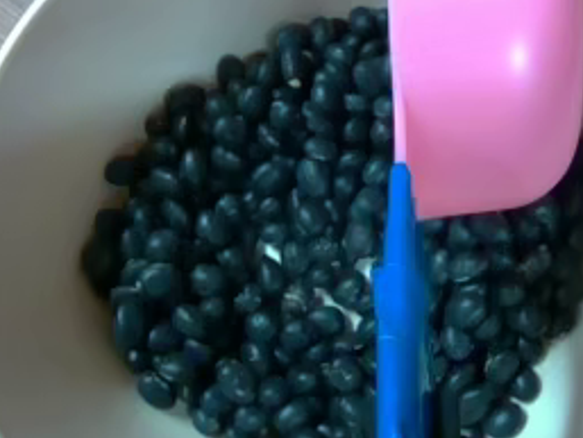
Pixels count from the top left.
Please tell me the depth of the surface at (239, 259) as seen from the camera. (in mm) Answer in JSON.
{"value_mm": 211}
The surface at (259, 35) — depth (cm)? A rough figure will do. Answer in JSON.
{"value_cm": 22}
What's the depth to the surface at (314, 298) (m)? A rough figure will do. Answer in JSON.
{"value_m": 0.21}
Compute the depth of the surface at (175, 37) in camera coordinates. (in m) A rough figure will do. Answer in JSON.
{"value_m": 0.21}
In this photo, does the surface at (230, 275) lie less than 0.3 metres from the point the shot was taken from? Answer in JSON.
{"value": true}
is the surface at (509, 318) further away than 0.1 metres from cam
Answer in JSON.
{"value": true}
